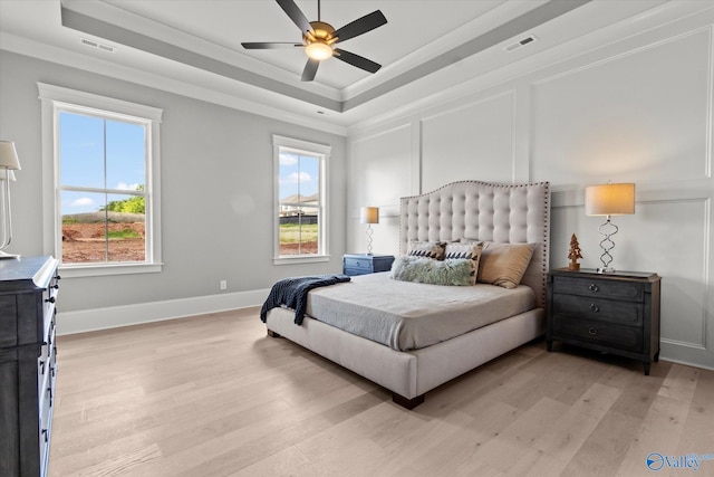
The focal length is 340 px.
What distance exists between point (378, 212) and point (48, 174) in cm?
385

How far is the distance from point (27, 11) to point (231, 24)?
1.59 m

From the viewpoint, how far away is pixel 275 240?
505cm

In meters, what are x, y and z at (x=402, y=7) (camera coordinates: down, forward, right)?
(-2.12, 3.12, 0.42)

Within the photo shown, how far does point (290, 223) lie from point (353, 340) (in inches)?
128

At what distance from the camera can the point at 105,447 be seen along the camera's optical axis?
1699 mm

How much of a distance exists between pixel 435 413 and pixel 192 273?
3476 millimetres

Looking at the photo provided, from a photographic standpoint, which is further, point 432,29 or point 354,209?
point 354,209

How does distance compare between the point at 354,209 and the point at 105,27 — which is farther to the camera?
the point at 354,209

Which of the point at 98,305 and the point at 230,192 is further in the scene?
the point at 230,192

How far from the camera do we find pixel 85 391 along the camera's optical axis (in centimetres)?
227

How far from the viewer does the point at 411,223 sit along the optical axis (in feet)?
15.2

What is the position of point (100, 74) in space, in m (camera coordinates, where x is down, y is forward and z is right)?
(-1.74, 3.61, -2.72)

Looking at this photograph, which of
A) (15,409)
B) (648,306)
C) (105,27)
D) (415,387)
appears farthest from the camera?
(105,27)

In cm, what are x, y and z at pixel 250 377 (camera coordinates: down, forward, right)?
(102, 251, -79)

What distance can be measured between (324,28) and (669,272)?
3.41 meters

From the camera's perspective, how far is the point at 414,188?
4801mm

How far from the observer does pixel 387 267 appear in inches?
192

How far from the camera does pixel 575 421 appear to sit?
6.27 ft

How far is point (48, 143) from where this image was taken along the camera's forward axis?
11.0 feet

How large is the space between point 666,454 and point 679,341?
159 cm

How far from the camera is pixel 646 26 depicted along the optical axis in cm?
283

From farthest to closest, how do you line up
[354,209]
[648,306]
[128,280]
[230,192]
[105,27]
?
[354,209], [230,192], [128,280], [105,27], [648,306]
